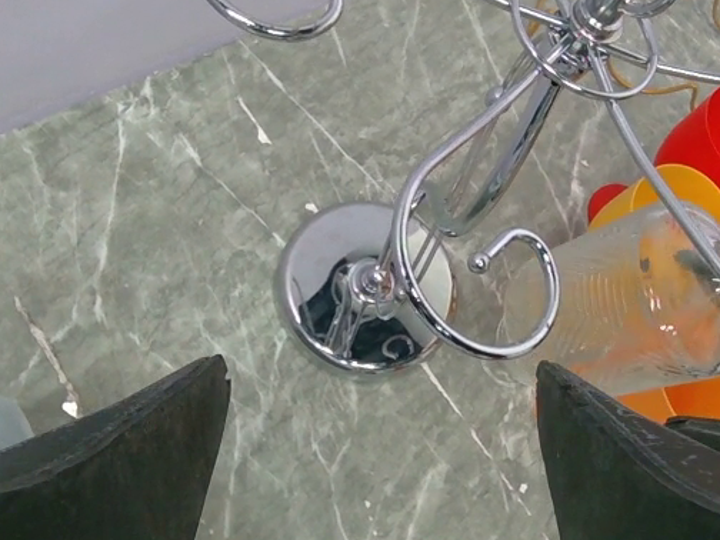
sideways offset the rack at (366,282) vs gripper
A rough figure will do. Answer: 27 mm left.
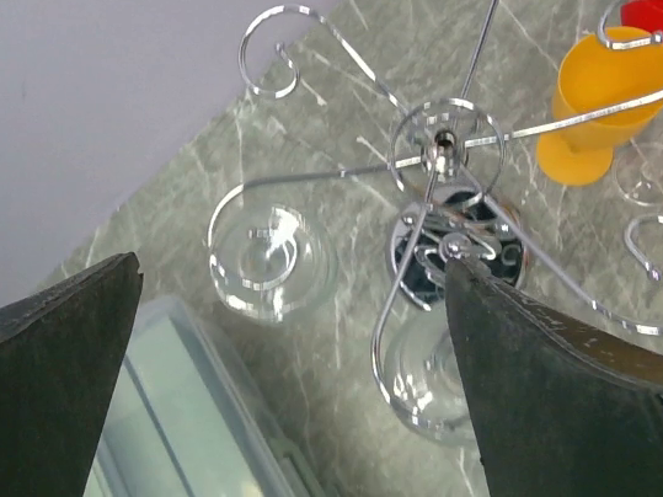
sideways offset the yellow cup at (607,78) vs gripper
A rough figure will do. Answer: 264 mm right.
